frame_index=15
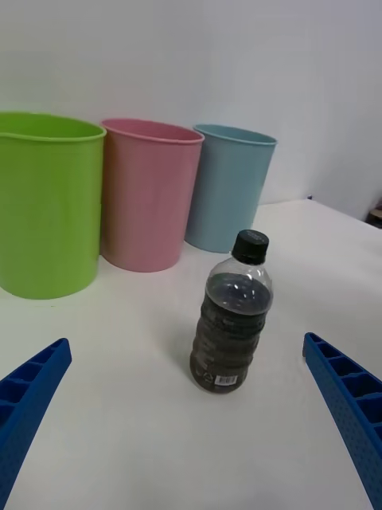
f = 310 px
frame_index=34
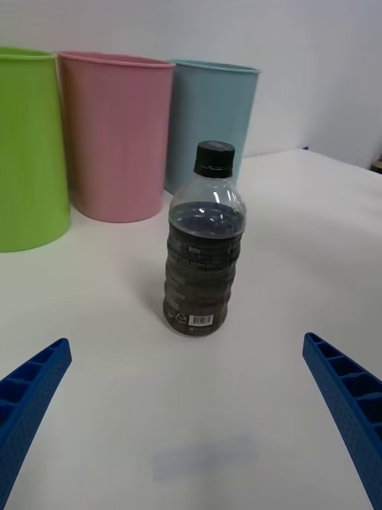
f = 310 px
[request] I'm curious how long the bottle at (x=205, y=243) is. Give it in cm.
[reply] 18.3 centimeters
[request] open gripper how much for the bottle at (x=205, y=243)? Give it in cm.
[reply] 6.3 centimeters
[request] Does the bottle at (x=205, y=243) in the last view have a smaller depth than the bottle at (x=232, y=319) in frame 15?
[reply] Yes
